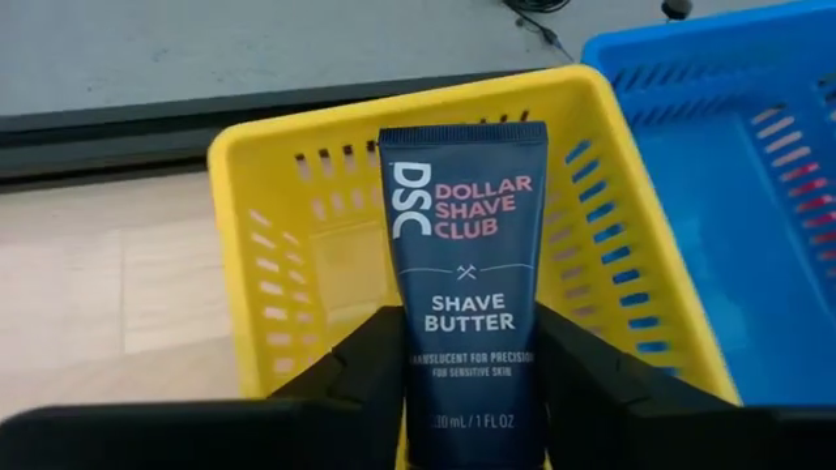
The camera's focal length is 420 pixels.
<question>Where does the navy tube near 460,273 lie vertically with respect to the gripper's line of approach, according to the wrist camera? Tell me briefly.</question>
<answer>About 0.020 m up.</answer>
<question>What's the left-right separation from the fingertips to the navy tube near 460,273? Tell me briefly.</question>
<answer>About 0.002 m to the left, I think.</answer>
